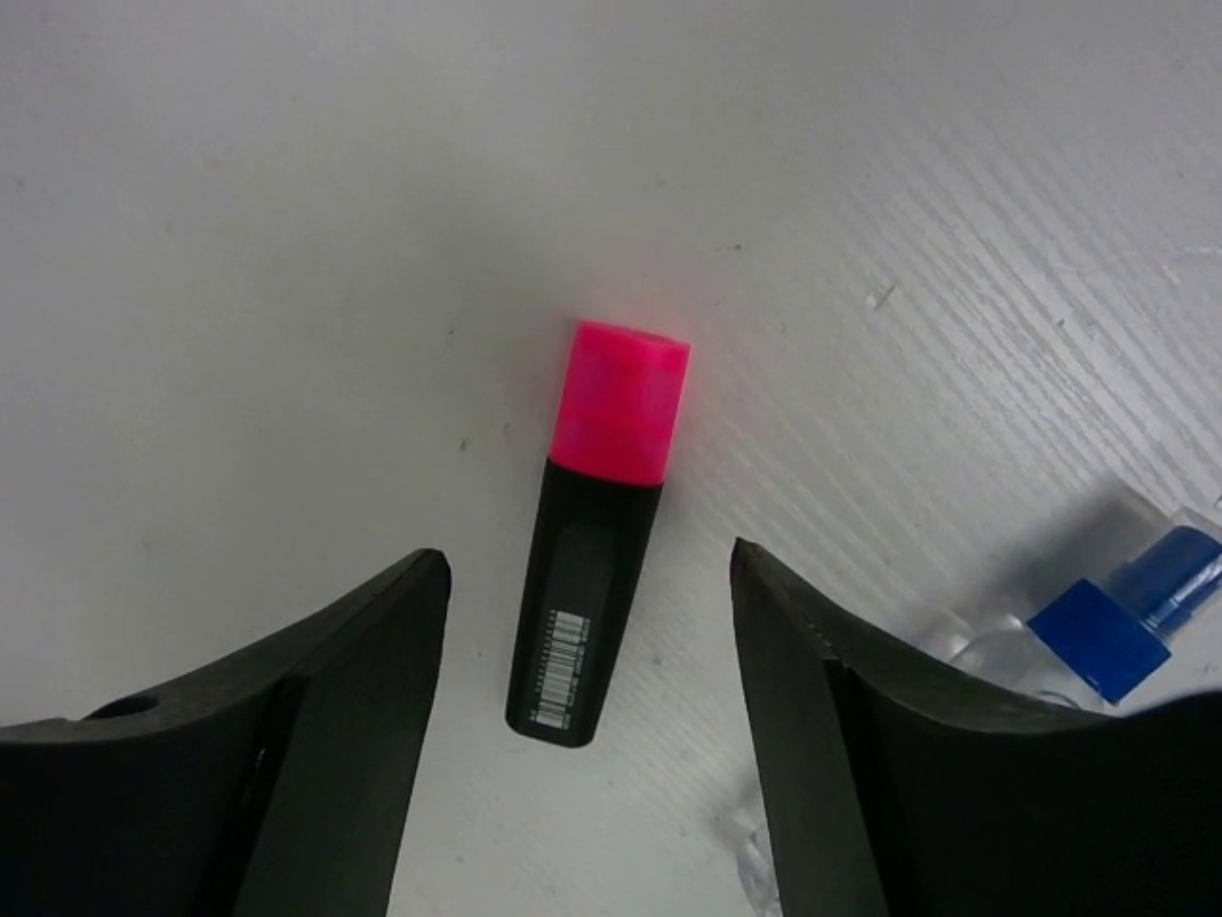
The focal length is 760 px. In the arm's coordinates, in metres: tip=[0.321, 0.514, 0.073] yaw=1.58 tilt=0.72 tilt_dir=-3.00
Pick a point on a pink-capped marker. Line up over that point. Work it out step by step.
Pink-capped marker: pixel (608, 453)
Going straight down, the gripper lands at: (603, 532)
Gap right in the image ≈ 0.001 m
Gap up in the image ≈ 0.019 m
Image right, in the arm's axes = (cos(yaw), sin(yaw)) = (cos(1.58), sin(1.58)) = (-0.009, 1.000)
Image up, in the arm's axes = (-sin(yaw), cos(yaw)) = (-1.000, -0.009)
Move = gap right × image right + gap up × image up = 0.001 × (-0.009, 1.000) + 0.019 × (-1.000, -0.009) = (-0.019, 0.001) m
New position = tip + move = (0.321, 0.514) + (-0.019, 0.001) = (0.302, 0.515) m
Length of the move = √((-0.019)² + 0.001²) = 0.019 m
Already lined up (within 0.02 m)? 0.019 < 0.02, so yes
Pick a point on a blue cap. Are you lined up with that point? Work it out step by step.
Blue cap: pixel (1110, 631)
Going straight down, the gripper lands at: (603, 532)
Gap right in the image ≈ 0.106 m
Gap up in the image ≈ -0.017 m
Image right, in the arm's axes = (cos(yaw), sin(yaw)) = (cos(1.58), sin(1.58)) = (-0.009, 1.000)
Image up, in the arm's axes = (-sin(yaw), cos(yaw)) = (-1.000, -0.009)
Move = gap right × image right + gap up × image up = 0.106 × (-0.009, 1.000) + (-0.017) × (-1.000, -0.009) = (0.016, 0.106) m
New position = tip + move = (0.321, 0.514) + (0.016, 0.106) = (0.337, 0.620) m
Length of the move = √(0.016² + 0.106²) = 0.107 m
Lined up (within 0.02 m)? 0.107 ≥ 0.02, so no
